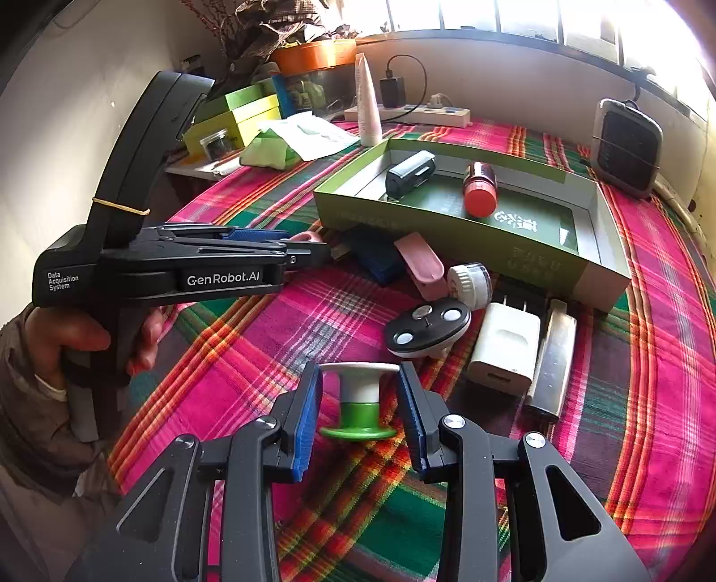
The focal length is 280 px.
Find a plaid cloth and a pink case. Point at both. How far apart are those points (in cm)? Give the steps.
Plaid cloth: pixel (212, 387), depth ≈ 14.6 cm
Pink case: pixel (426, 269), depth ≈ 15.3 cm
Difference across the image ≈ 14.6 cm
Depth difference = 15.3 − 14.6 = 0.7 cm
Total distance = √(difference across the image² + depth difference²) = √(14.6² + 0.7²) = 14.6 cm
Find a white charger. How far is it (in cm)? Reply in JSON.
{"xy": [503, 360], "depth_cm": 11.1}
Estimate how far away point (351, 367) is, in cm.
10.7
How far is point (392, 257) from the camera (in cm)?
17.3
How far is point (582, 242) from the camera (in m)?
0.17
